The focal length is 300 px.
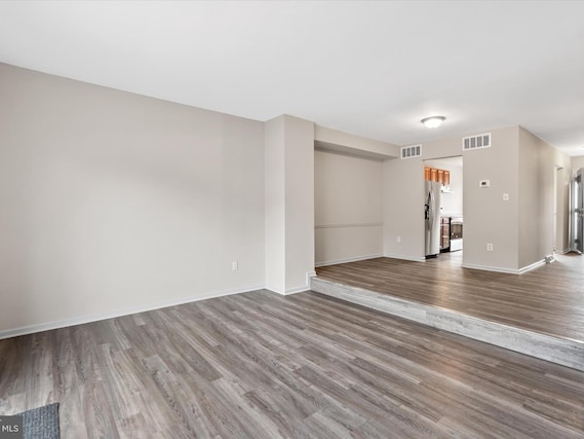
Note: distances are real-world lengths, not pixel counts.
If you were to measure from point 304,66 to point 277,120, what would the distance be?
1.56 meters

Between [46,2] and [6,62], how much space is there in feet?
4.25

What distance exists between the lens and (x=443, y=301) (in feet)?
11.6

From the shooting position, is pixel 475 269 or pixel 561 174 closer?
pixel 475 269

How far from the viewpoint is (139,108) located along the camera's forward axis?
11.6 ft

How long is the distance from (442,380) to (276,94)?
3.30 meters

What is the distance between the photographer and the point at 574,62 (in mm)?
2930

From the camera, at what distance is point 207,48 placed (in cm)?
260

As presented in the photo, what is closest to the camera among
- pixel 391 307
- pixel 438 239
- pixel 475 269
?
pixel 391 307

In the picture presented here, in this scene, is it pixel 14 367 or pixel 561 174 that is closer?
pixel 14 367

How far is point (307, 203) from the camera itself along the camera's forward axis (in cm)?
469

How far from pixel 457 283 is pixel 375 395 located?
10.1ft

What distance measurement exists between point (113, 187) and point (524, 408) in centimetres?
410

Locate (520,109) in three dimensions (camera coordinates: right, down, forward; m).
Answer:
(3.17, -1.53, 4.26)

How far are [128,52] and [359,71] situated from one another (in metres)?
2.22

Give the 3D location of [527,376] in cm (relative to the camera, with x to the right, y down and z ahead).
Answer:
(175, 117, 229)

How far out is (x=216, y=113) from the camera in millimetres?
4207

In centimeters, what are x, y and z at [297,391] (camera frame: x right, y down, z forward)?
(3, 118, 206)

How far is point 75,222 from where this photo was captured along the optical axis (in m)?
3.12

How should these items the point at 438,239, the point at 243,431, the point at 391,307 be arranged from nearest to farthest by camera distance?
1. the point at 243,431
2. the point at 391,307
3. the point at 438,239

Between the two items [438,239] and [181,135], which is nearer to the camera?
[181,135]

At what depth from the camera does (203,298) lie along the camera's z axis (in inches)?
161

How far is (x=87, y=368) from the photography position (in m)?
2.30
